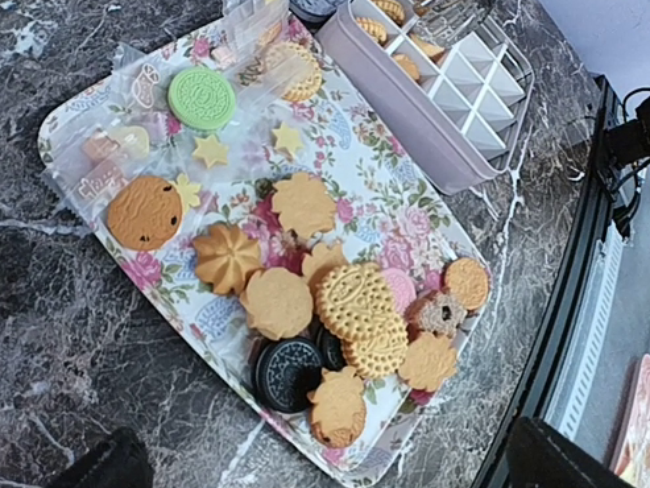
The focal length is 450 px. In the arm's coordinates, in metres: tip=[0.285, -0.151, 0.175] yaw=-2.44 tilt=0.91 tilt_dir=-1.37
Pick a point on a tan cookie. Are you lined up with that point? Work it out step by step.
Tan cookie: pixel (145, 213)
Going straight down, the gripper lands at: (173, 402)
Error right in the image ≈ -0.025 m
Error up in the image ≈ 0.101 m
Image right, in the arm's axes = (cos(yaw), sin(yaw)) = (cos(-2.44), sin(-2.44)) = (-0.764, -0.645)
Image up, in the arm's axes = (-sin(yaw), cos(yaw)) = (0.645, -0.764)
Move = error right * image right + error up * image up = -0.025 * (-0.764, -0.645) + 0.101 * (0.645, -0.764) = (0.084, -0.061) m
Target = tip + move = (0.285, -0.151) + (0.084, -0.061) = (0.369, -0.212) m
Length of the move = sqrt(0.084^2 + (-0.061)^2) = 0.104 m
Lined up (within 0.02 m)? 0.104 >= 0.02, so no
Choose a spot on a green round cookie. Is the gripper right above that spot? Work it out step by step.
Green round cookie: pixel (202, 96)
Going straight down, the gripper lands at: (173, 402)
Error right in the image ≈ 0.000 m
Error up in the image ≈ 0.182 m
Image right, in the arm's axes = (cos(yaw), sin(yaw)) = (cos(-2.44), sin(-2.44)) = (-0.764, -0.645)
Image up, in the arm's axes = (-sin(yaw), cos(yaw)) = (0.645, -0.764)
Move = error right * image right + error up * image up = 0.000 * (-0.764, -0.645) + 0.182 * (0.645, -0.764) = (0.117, -0.139) m
Target = tip + move = (0.285, -0.151) + (0.117, -0.139) = (0.402, -0.290) m
Length of the move = sqrt(0.117^2 + (-0.139)^2) = 0.182 m
Lined up (within 0.02 m)? 0.182 >= 0.02, so no
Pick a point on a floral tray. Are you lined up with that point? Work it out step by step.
Floral tray: pixel (394, 222)
Going straight down, the gripper lands at: (173, 402)
Error right in the image ≈ 0.155 m
Error up in the image ≈ 0.127 m
Image right, in the arm's axes = (cos(yaw), sin(yaw)) = (cos(-2.44), sin(-2.44)) = (-0.764, -0.645)
Image up, in the arm's axes = (-sin(yaw), cos(yaw)) = (0.645, -0.764)
Move = error right * image right + error up * image up = 0.155 * (-0.764, -0.645) + 0.127 * (0.645, -0.764) = (-0.037, -0.197) m
Target = tip + move = (0.285, -0.151) + (-0.037, -0.197) = (0.248, -0.348) m
Length of the move = sqrt((-0.037)^2 + (-0.197)^2) = 0.200 m
Lined up (within 0.02 m)? 0.200 >= 0.02, so no
